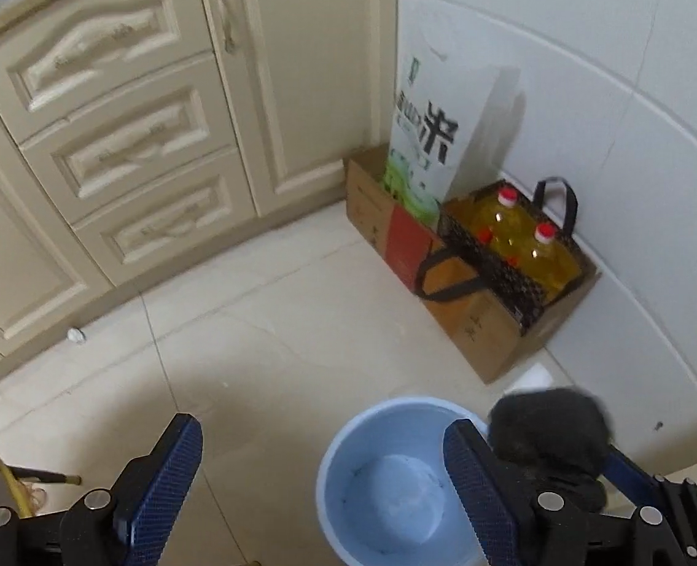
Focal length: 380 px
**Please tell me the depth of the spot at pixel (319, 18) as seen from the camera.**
47.0 centimetres

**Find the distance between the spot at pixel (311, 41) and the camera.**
49.5 centimetres

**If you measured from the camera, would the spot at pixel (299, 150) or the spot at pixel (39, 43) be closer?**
the spot at pixel (39, 43)

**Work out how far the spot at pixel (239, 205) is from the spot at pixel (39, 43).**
45.0 centimetres

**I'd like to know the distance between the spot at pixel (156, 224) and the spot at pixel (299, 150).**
28.0 centimetres

